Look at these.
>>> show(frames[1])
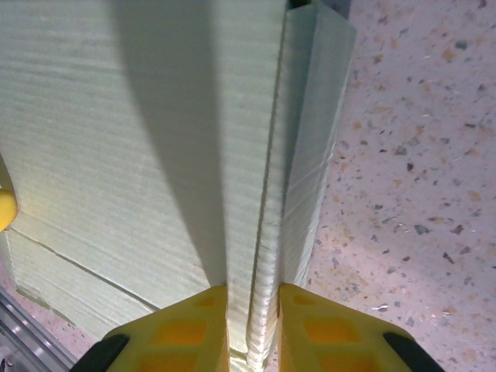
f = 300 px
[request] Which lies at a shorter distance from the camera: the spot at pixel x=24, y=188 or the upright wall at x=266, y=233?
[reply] the upright wall at x=266, y=233
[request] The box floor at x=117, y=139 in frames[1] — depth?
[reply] 3.7 inches
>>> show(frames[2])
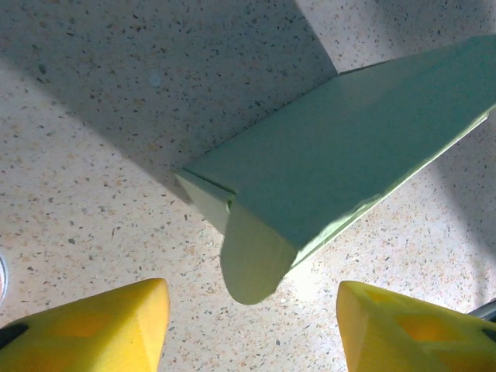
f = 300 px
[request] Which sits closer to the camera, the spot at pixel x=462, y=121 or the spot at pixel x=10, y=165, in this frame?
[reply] the spot at pixel x=462, y=121
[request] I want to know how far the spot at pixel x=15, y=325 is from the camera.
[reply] 2.5 inches
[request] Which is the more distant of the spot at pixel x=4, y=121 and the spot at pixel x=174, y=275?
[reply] the spot at pixel x=174, y=275
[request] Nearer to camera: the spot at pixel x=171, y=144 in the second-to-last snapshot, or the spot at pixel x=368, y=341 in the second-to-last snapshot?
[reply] the spot at pixel x=368, y=341 in the second-to-last snapshot
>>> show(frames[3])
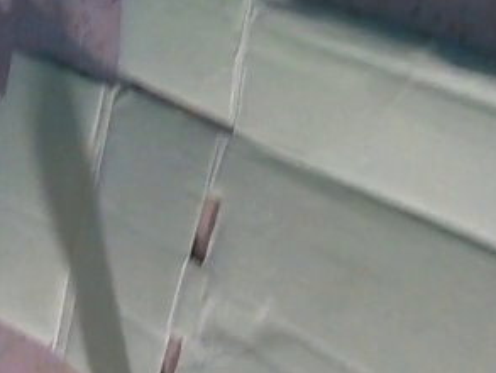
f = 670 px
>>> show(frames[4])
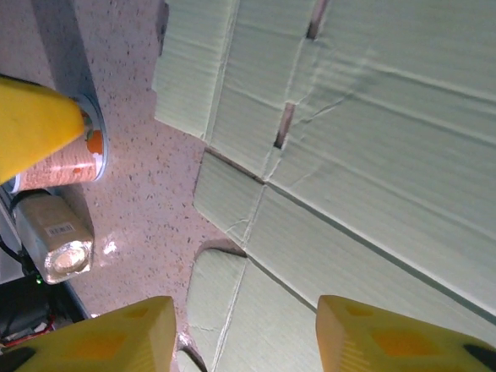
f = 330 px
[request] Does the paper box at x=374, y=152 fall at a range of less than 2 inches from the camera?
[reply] no
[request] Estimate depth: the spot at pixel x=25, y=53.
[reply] 13.9 inches
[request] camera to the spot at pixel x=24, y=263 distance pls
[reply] 17.9 inches
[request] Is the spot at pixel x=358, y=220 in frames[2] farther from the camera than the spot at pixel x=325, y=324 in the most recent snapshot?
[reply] yes
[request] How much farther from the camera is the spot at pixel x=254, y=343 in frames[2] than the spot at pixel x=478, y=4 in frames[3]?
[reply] 4.2 inches
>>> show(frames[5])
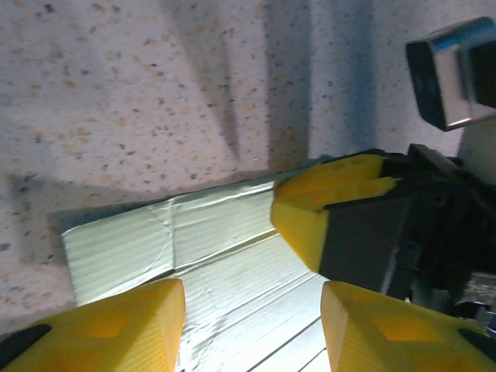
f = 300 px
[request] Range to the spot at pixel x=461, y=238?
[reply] 5.1 inches
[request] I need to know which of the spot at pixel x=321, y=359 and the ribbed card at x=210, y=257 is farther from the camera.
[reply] the spot at pixel x=321, y=359
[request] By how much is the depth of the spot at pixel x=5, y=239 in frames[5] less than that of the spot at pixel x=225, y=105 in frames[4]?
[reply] 2.6 inches
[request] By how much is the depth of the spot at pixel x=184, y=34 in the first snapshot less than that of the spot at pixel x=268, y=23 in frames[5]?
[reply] 3.0 inches
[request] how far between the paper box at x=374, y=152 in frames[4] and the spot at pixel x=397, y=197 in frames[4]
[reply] 0.7 inches
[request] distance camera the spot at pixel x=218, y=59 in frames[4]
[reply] 6.4 inches
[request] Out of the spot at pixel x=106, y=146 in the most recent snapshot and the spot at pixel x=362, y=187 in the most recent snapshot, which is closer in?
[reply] the spot at pixel x=106, y=146 in the most recent snapshot
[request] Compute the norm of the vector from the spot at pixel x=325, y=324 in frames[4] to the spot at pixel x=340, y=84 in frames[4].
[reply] 3.3 inches
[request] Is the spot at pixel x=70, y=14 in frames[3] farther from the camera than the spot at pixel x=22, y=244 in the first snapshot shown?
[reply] yes
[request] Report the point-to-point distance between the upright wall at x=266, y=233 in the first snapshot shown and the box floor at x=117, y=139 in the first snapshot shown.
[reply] 2.2 inches
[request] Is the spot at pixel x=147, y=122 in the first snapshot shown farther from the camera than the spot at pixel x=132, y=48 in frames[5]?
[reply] no
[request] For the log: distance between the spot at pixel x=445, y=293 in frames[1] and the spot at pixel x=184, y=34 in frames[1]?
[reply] 4.4 inches
